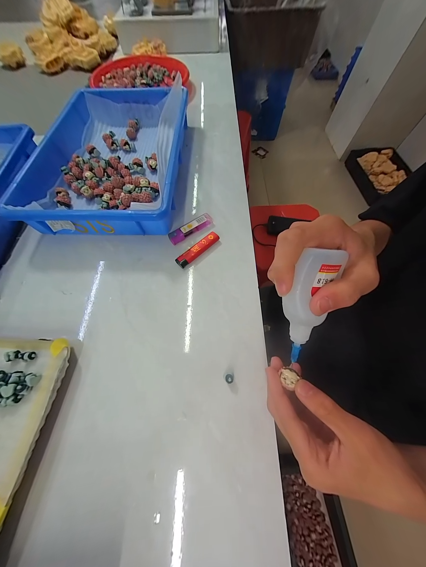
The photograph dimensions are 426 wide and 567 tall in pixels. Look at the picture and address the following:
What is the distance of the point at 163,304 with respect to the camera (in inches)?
10.46

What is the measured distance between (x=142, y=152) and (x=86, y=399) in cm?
46.6

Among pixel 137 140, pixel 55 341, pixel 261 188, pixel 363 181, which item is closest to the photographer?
pixel 55 341

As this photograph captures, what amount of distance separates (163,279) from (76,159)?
32.5cm

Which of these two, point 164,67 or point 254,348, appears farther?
point 164,67

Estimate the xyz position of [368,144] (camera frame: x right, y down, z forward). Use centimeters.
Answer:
(122.8, -109.8, 146.7)

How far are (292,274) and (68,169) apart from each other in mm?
450

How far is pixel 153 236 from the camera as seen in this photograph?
30.8 centimetres

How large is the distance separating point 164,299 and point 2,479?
0.222m

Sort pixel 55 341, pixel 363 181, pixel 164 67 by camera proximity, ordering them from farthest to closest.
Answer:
1. pixel 363 181
2. pixel 164 67
3. pixel 55 341

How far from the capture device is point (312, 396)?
154mm

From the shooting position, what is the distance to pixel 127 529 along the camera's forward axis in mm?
173

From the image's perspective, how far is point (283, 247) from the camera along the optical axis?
0.125 metres

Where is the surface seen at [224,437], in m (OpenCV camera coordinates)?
(0.012, 0.163, 0.196)

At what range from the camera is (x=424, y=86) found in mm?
1152

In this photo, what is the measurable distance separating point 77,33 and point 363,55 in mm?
1674

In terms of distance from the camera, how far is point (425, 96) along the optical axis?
47.02 inches

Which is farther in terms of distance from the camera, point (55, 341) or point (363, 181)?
point (363, 181)

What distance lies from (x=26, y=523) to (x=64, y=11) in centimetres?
132.0

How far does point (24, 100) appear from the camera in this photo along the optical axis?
651mm

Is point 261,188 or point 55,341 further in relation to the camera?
point 261,188

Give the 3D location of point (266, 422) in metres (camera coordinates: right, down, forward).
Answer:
(0.058, 0.150, 0.201)

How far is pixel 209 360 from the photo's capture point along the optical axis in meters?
0.232
